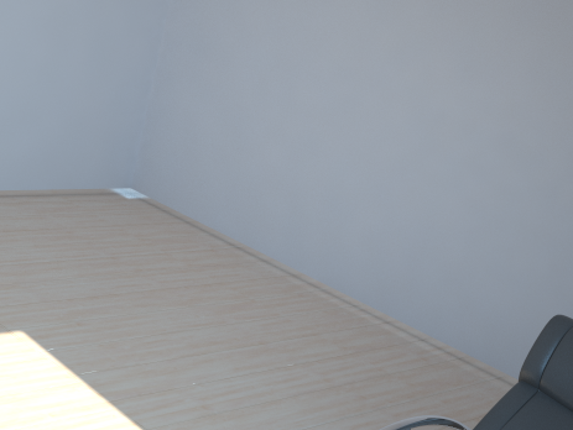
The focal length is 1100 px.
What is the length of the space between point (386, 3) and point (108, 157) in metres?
2.39

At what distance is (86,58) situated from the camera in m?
7.23

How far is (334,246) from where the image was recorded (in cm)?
673

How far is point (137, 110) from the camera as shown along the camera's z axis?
25.4ft

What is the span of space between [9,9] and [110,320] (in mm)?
2317

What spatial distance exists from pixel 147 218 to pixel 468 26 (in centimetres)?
260

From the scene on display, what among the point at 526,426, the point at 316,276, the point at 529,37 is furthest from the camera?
the point at 316,276

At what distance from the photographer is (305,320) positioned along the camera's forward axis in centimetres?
618

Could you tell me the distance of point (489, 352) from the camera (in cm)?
607

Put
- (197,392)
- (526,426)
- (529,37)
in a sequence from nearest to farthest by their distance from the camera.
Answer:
1. (526,426)
2. (197,392)
3. (529,37)

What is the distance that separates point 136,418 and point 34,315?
1.04m

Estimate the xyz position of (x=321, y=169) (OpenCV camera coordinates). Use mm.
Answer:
(211, -279, 6772)

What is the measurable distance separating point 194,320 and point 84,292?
0.60 metres

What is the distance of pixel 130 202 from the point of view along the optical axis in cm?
773

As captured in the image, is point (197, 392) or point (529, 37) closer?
point (197, 392)

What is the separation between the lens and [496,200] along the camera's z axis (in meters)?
6.00

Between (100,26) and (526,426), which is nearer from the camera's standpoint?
(526,426)

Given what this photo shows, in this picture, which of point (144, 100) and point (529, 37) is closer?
point (529, 37)

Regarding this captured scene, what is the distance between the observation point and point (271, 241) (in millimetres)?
7059

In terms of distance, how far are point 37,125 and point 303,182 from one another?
180 centimetres

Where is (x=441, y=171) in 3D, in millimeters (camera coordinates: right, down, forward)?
(861, -249, 6213)

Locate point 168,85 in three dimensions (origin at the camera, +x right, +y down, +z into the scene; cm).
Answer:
(-82, -91, 764)

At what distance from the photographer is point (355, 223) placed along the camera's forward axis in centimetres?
662
